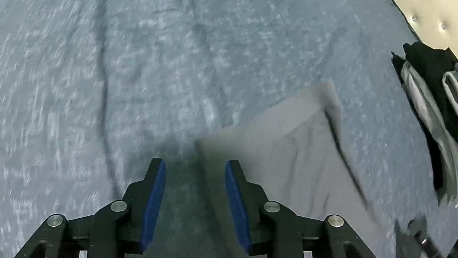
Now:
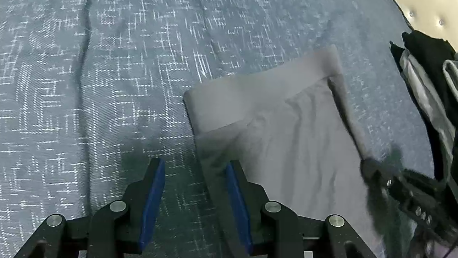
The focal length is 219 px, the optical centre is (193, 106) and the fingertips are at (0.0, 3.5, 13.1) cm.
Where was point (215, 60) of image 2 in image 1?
[222, 102]
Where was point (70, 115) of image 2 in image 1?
[98, 161]
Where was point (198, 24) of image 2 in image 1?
[206, 67]
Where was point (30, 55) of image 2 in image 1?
[55, 105]
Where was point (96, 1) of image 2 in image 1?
[110, 47]
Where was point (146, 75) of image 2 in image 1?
[162, 123]
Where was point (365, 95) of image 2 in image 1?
[363, 116]
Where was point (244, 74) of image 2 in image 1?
[247, 114]
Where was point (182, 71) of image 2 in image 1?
[193, 115]
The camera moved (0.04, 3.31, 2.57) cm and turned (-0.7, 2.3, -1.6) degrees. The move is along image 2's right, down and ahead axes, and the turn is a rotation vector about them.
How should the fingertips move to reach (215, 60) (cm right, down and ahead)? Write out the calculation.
In image 1: (222, 102)
Lens distortion: small
Corrected for the turn = (222, 102) rotated by (0.7, -2.3, 1.6) degrees = (213, 100)
Disparity in y = 100 − 60 = 40 px
Pixels from centre = 100 − 106 = -6 px
Depth = (focal length × move down − pixels from centre × move ahead) ÷ disparity = (219 × 3.31 − (-6) × 2.57) ÷ 40 = (724.89 − (-15.42)) ÷ 40 = 740.31 ÷ 40 = 18.5 cm
Right of the camera = (x − centre x) × depth ÷ focal length = (215 − 193) × 18.5 ÷ 219 = 1.9 cm
Down from the camera = (y − centre y) × depth ÷ focal length = (60 − 106) × 18.5 ÷ 219 = -3.9 cm
From the fingertips = (right, down, depth) − fingertips = (1.9, -3.9, 18.5) − (0.0, 3.5, 13.1) = (1.9, -7.4, 5.4) cm
Between the fingers? no
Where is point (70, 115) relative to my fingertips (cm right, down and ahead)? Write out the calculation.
In image 1: (98, 161)
Lens distortion: too large to triangulate
Depth ≈ 12.8 cm
Right of the camera ≈ -8.1 cm
Down from the camera ≈ 0.6 cm
From the fingertips = (right, down, depth) − fingertips = (-8.1, 0.6, 12.8) − (0.0, 3.5, 13.1) = (-8.1, -2.9, -0.3) cm
Between the fingers? no
